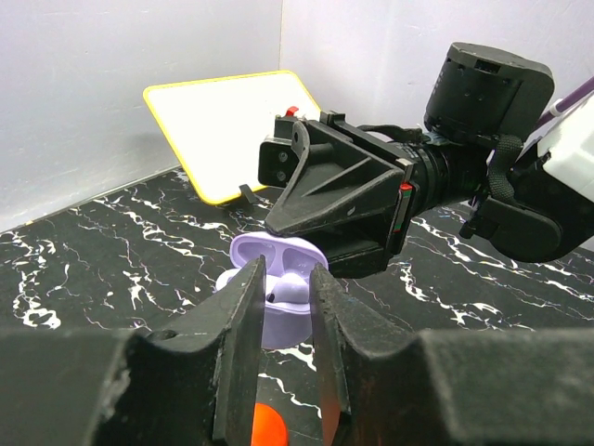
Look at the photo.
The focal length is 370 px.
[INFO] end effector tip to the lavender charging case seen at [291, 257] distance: 2 cm.
